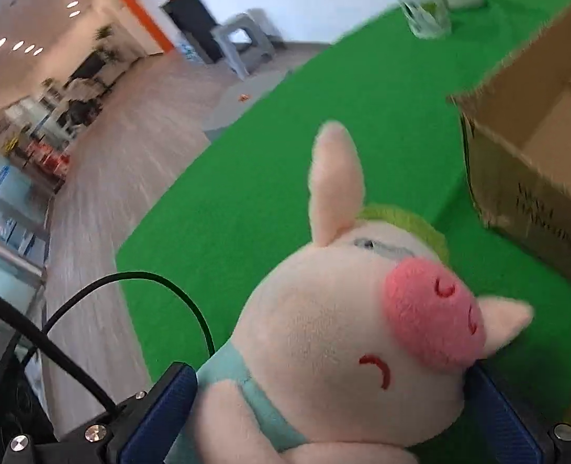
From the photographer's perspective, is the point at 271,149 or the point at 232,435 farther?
the point at 271,149

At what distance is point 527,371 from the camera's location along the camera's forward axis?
15.7 cm

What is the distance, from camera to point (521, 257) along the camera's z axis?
197 millimetres

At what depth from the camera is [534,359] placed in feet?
0.52

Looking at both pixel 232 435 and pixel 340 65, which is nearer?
pixel 232 435

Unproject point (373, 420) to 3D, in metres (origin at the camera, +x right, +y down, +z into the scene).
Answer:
(0.026, 0.057, 0.082)

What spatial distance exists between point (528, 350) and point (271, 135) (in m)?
0.39

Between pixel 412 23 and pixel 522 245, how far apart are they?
1.247 feet

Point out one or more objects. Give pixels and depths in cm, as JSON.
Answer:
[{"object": "pig", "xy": [339, 341], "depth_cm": 8.1}]

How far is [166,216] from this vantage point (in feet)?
1.57

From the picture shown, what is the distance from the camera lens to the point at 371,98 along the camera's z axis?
0.37 meters

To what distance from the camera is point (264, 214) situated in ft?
1.19

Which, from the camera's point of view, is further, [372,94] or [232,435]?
[372,94]

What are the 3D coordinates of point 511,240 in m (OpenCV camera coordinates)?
(0.175, 0.002, 0.207)

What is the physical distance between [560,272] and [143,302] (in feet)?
1.53

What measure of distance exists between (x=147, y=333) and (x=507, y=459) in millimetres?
403

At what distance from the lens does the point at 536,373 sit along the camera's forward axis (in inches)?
5.99

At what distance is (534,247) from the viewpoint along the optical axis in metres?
0.18
